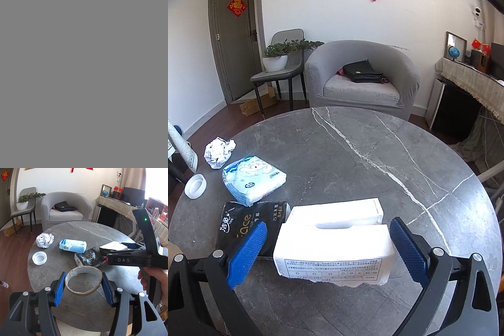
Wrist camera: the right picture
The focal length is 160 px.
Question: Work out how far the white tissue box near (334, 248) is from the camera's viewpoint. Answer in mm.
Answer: 86 mm from the camera.

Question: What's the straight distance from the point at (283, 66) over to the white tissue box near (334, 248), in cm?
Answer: Around 145.6 cm, point to point.

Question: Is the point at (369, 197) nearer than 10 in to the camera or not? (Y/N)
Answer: Y

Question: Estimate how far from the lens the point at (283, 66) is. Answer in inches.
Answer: About 43.9 in from the camera.

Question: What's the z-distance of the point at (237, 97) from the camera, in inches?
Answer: About 75.5 in.

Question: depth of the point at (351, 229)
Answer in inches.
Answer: Around 3.9 in.

